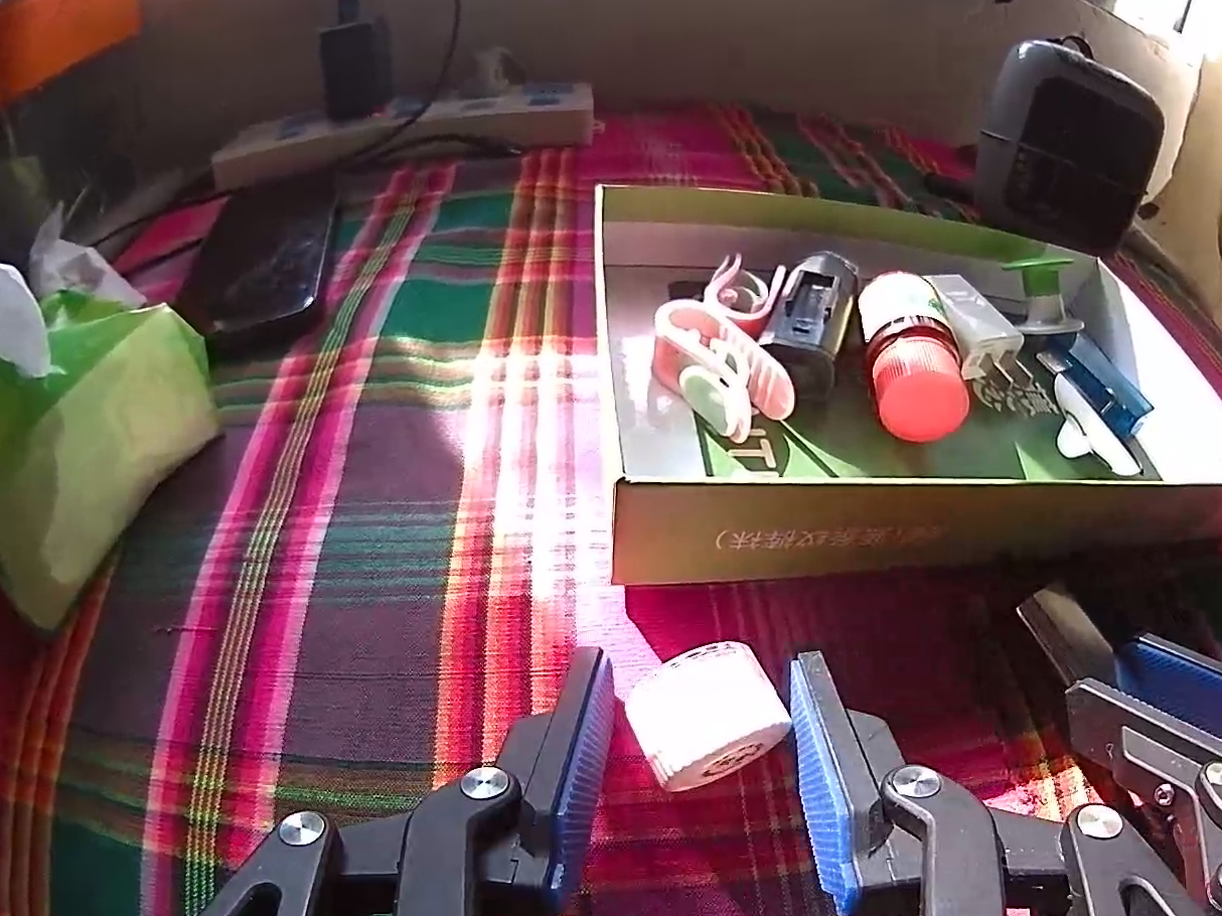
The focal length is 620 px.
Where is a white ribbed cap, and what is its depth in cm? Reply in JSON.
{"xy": [709, 717], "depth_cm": 10.1}
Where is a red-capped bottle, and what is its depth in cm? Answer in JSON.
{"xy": [913, 385], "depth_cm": 16.3}
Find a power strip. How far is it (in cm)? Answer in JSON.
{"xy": [415, 128], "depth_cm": 28.8}
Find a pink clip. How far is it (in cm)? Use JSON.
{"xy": [717, 364], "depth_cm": 16.4}
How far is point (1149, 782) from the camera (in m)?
0.10
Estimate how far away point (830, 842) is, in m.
0.07
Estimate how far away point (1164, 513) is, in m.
0.15
